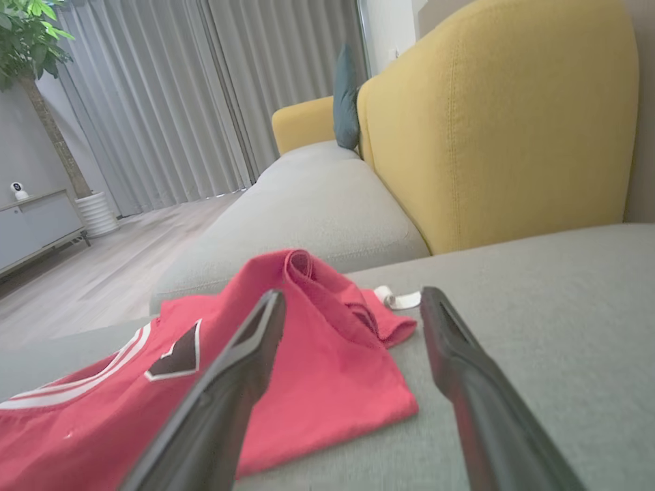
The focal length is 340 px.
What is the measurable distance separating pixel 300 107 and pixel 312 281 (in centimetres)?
278.8

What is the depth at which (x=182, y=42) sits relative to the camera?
3388 millimetres

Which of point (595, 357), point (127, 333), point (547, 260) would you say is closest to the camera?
point (595, 357)

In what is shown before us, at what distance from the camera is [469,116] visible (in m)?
0.475

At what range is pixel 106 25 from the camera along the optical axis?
3.362 m

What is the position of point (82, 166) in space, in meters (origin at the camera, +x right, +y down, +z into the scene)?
(-2.446, -0.789, 3.524)

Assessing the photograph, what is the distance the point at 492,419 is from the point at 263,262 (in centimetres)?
23.0

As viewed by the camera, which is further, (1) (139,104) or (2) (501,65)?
(1) (139,104)

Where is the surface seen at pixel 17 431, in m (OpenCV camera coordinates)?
(-0.255, 0.152, 0.268)

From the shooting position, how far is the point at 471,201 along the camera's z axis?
518 mm

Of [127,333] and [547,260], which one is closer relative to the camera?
[547,260]

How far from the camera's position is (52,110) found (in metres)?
3.331

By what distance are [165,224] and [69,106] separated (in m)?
1.789

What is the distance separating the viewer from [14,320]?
170.3 centimetres

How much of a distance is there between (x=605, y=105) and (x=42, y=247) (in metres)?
3.145

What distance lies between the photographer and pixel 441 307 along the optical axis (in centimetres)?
9.3

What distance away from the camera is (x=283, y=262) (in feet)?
0.885

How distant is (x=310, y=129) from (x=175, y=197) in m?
1.966

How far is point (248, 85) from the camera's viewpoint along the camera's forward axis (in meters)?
3.498

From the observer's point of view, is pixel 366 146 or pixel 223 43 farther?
pixel 223 43

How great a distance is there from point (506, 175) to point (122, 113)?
13.447ft

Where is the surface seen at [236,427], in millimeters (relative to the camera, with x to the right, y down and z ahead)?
(-20, 39, 70)

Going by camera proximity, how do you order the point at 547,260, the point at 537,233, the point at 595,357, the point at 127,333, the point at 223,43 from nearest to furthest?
the point at 595,357 → the point at 547,260 → the point at 127,333 → the point at 537,233 → the point at 223,43
